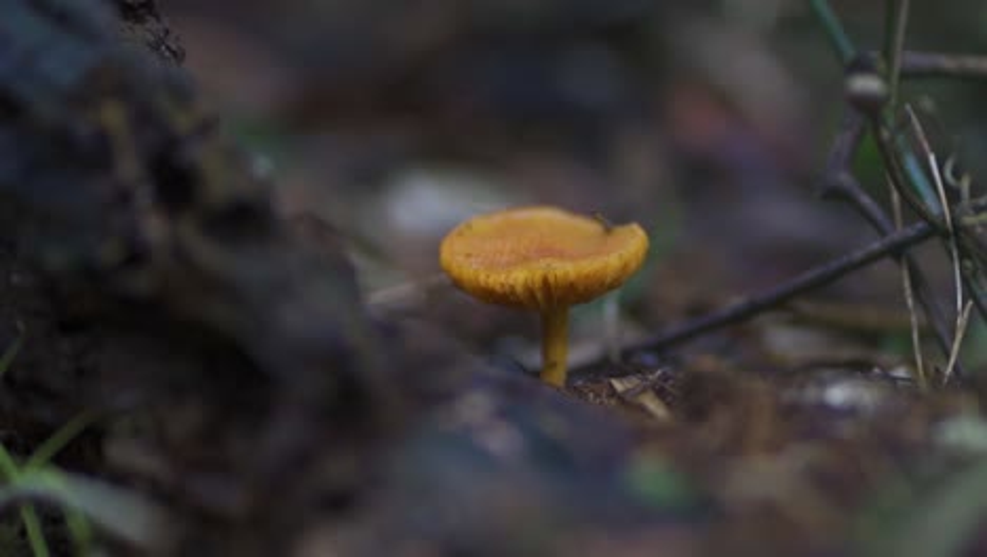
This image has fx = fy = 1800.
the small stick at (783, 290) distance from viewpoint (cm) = 32
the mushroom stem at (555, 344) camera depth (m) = 0.32
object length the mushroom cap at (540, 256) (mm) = 34
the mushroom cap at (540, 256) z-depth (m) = 0.31
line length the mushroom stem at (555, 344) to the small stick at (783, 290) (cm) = 4
